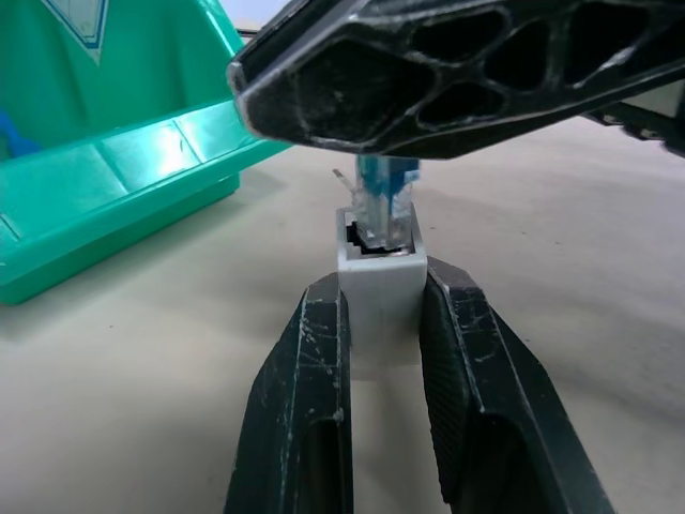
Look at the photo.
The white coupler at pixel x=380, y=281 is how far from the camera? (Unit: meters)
Maybe 0.083m.
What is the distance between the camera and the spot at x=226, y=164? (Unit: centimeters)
15.5cm or so.
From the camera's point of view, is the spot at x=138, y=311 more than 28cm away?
no
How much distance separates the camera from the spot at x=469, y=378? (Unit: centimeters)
The depth is 6.1cm.
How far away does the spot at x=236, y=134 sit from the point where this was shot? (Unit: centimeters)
Approximately 16.0cm.
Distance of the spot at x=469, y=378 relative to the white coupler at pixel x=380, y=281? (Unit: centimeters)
Best guess: 2.7cm.
